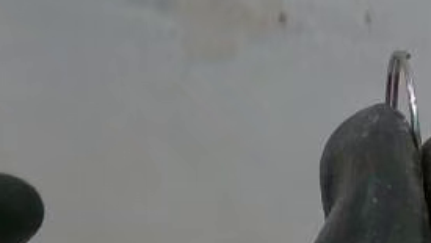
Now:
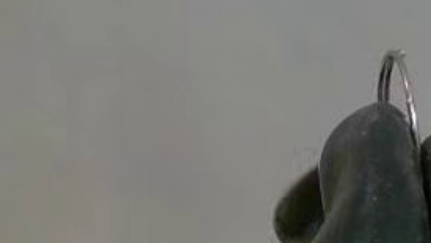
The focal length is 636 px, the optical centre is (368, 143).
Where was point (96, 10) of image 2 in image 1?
hidden
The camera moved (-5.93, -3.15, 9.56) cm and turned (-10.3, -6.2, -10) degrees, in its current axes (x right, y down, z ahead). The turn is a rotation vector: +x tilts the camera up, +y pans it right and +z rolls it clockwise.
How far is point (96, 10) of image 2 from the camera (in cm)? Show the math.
Same point in image 1: hidden, so can't triangulate
Depth ≈ 44.0 cm
